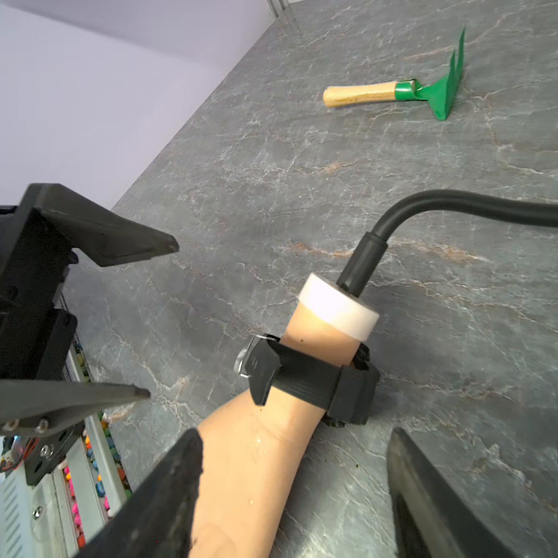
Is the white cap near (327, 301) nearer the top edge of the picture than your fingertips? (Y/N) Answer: Y
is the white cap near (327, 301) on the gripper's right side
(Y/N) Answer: Y
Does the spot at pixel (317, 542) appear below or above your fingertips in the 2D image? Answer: below
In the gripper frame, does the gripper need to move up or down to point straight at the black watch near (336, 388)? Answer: down
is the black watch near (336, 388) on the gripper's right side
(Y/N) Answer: Y
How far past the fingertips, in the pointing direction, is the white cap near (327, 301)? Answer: 8.7 centimetres
